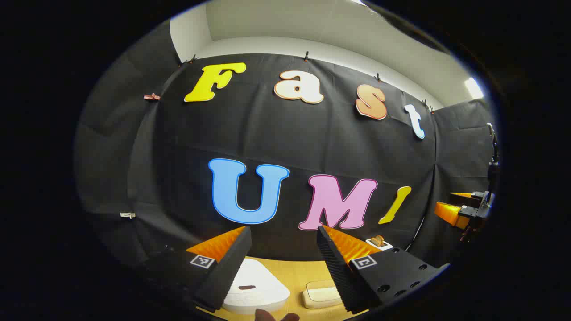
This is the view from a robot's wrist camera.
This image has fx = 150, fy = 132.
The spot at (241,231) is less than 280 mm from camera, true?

yes

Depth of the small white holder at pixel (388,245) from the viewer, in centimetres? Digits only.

52.6

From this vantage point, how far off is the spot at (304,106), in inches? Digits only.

22.8

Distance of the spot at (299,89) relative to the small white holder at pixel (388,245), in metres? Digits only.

1.087

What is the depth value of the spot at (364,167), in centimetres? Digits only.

57.2

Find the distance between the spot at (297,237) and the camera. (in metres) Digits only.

0.588

